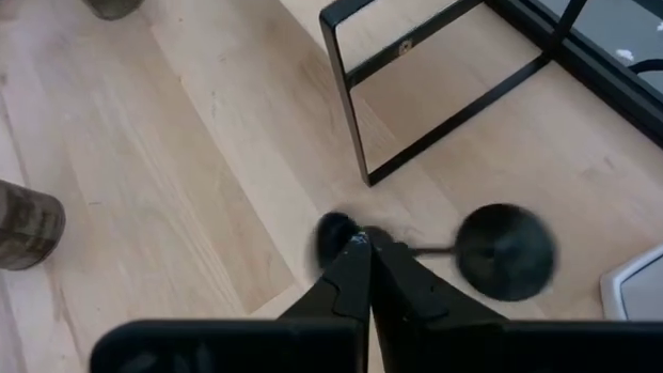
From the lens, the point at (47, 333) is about 0.303 m away.
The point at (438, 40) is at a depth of 0.338 m.
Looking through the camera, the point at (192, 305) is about 0.291 m away.
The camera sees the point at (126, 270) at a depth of 0.310 m.
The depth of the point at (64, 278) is 0.318 m.
